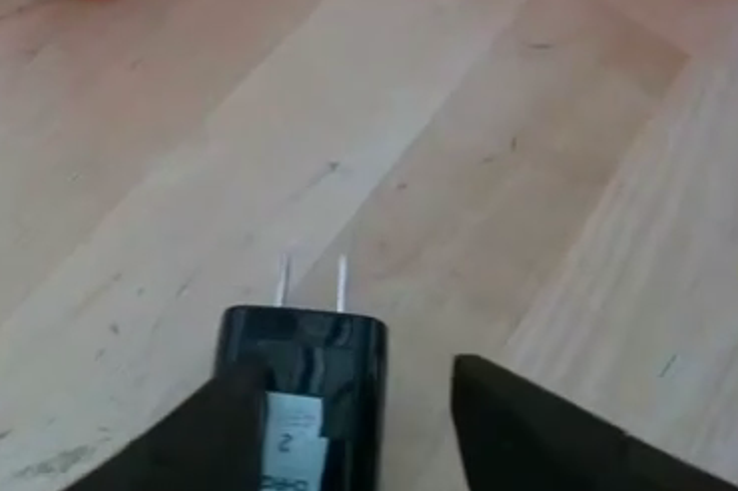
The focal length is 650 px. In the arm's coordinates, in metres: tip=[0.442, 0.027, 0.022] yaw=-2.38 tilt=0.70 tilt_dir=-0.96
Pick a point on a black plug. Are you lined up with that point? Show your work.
Black plug: pixel (300, 422)
Where the gripper would land if lowered straight down: (354, 376)
Gap right in the image: about -0.010 m
Gap up in the image: about -0.007 m
Image right, in the arm's axes = (cos(yaw), sin(yaw)) = (cos(-2.38), sin(-2.38)) = (-0.724, -0.690)
Image up, in the arm's axes = (-sin(yaw), cos(yaw)) = (0.690, -0.724)
Move = gap right * image right + gap up * image up = -0.010 * (-0.724, -0.690) + (-0.007) * (0.690, -0.724) = (0.002, 0.012) m
Goal = tip + move = (0.442, 0.027) + (0.002, 0.012) = (0.444, 0.039) m
Length of the move = sqrt(0.002^2 + 0.012^2) = 0.012 m
Lined up (within 0.02 m)? 0.012 < 0.02, so yes
